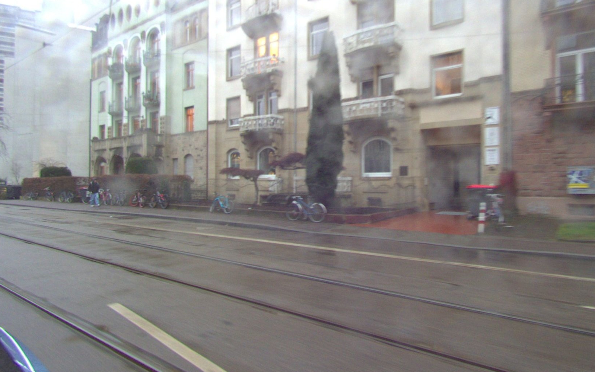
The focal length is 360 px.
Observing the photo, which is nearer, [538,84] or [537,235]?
[537,235]

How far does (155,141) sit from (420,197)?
21629 millimetres

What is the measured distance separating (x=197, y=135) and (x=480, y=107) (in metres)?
20.1

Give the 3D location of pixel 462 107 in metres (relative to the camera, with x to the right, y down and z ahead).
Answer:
(7.36, -3.41, 15.86)

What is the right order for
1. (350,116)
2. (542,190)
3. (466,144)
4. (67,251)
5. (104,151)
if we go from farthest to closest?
(104,151)
(350,116)
(466,144)
(542,190)
(67,251)

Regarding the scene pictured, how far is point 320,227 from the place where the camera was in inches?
516

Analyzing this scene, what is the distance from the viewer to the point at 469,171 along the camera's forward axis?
24.4 metres

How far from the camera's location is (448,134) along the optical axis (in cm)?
1710

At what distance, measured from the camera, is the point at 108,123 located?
119ft

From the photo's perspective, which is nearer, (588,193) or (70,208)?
(588,193)

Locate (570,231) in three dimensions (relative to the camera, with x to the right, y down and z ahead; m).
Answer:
(7.72, 1.24, 10.01)

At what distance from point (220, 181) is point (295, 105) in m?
8.32

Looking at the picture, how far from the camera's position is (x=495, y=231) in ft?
35.6

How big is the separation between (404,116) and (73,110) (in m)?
42.0

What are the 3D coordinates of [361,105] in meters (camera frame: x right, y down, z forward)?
(3.45, -4.19, 19.21)

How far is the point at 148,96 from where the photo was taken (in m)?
32.0

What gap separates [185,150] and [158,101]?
16.1 feet

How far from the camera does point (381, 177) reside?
18492 mm

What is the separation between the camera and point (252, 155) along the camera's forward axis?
941 inches

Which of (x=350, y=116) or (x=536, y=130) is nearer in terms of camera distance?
(x=536, y=130)

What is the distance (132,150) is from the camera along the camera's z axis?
2999cm

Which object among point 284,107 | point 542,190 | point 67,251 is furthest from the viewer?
point 284,107

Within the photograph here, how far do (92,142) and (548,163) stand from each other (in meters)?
40.8
